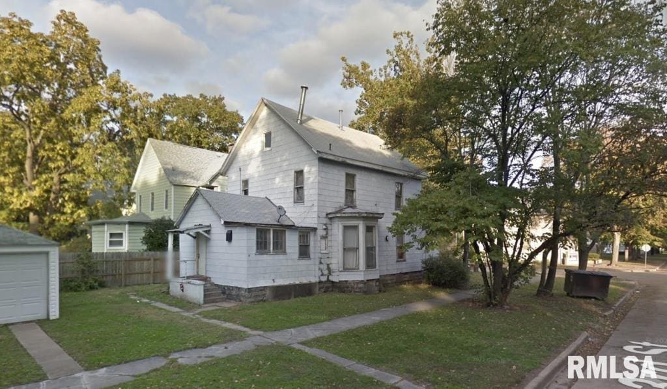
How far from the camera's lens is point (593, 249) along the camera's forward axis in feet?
175

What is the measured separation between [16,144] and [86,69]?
266 inches

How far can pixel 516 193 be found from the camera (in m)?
11.9

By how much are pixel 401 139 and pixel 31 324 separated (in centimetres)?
1364

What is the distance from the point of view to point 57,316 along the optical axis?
10.6 meters

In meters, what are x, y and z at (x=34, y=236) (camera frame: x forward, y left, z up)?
(10.72, 8.49, -1.19)

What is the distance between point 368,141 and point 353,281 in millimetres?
8308

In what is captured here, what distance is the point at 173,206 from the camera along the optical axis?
2478 cm

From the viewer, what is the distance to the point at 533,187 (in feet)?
40.6

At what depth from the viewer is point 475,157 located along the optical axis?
50.1 feet

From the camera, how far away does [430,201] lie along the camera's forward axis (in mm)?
11336

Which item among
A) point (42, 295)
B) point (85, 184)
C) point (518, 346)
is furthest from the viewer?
point (85, 184)

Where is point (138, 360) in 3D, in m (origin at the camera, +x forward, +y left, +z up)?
(6.96, 3.61, -3.06)

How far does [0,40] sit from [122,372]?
25.2 meters

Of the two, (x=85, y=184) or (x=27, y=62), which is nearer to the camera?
(x=27, y=62)

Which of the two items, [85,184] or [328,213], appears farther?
[85,184]

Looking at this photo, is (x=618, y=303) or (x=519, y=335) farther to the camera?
(x=618, y=303)

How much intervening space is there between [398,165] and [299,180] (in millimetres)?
5947

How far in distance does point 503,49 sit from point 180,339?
11.5 metres

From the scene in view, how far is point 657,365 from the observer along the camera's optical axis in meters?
7.46

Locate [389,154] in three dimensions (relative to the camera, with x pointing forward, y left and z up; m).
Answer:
(20.91, -3.13, 2.20)

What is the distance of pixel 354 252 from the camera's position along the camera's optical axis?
1622 centimetres

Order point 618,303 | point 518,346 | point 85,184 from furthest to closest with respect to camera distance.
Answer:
1. point 85,184
2. point 618,303
3. point 518,346
